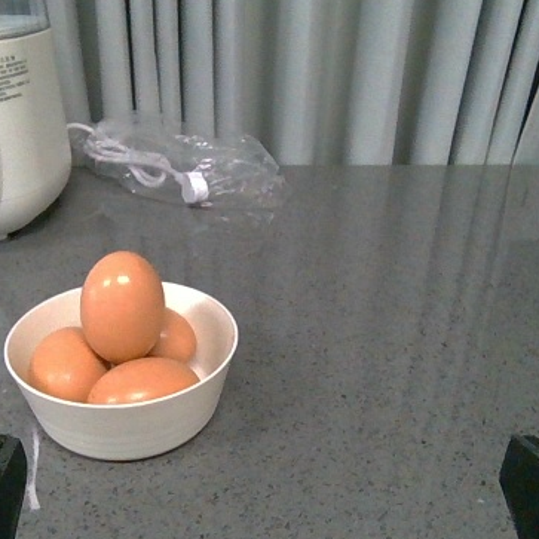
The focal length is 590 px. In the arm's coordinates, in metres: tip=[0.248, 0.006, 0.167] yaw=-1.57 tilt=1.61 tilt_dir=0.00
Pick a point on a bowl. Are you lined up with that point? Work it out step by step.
Bowl: pixel (144, 423)
Where the gripper would land if it went straight down: below the picture
Error right in the picture ≈ -0.037 m
Error up in the picture ≈ 0.133 m
Picture right, in the arm's axes = (cos(yaw), sin(yaw)) = (cos(-1.57), sin(-1.57)) = (0.001, -1.000)
Picture up, in the arm's axes = (-sin(yaw), cos(yaw)) = (1.000, 0.001)
Move = error right · picture right + error up · picture up = -0.037 · (0.001, -1.000) + 0.133 · (1.000, 0.001) = (0.133, 0.037) m
Goal = tip + move = (0.248, 0.006) + (0.133, 0.037) = (0.381, 0.043) m
Distance to move = √(0.133² + 0.037²) = 0.138 m
Lined up (within 0.02 m)? 0.138 ≥ 0.02, so no
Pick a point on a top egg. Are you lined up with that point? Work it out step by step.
Top egg: pixel (123, 305)
Where the gripper would land if it went straight down: below the picture
Error right in the picture ≈ -0.047 m
Error up in the picture ≈ 0.172 m
Picture right, in the arm's axes = (cos(yaw), sin(yaw)) = (cos(-1.57), sin(-1.57)) = (0.001, -1.000)
Picture up, in the arm's axes = (-sin(yaw), cos(yaw)) = (1.000, 0.001)
Move = error right · picture right + error up · picture up = -0.047 · (0.001, -1.000) + 0.172 · (1.000, 0.001) = (0.172, 0.047) m
Goal = tip + move = (0.248, 0.006) + (0.172, 0.047) = (0.420, 0.053) m
Distance to move = √(0.172² + 0.047²) = 0.178 m
Lined up (within 0.02 m)? 0.178 ≥ 0.02, so no
